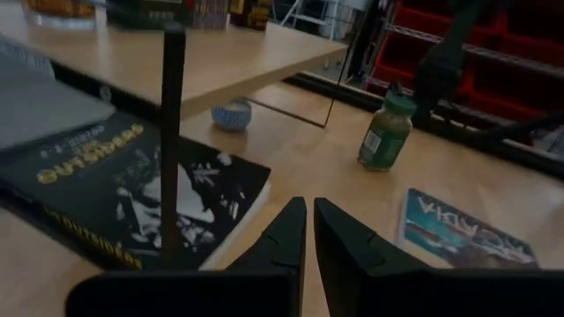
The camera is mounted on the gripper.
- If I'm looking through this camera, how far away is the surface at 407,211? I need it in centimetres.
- Approx. 33.2cm.
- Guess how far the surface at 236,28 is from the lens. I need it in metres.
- Approx. 0.339m.
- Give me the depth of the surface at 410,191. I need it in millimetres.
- Approx. 372mm.
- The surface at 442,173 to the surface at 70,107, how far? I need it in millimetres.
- Approx. 552mm.
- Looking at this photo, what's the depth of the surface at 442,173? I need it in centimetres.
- Approx. 48.1cm.
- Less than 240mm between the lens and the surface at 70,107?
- No.
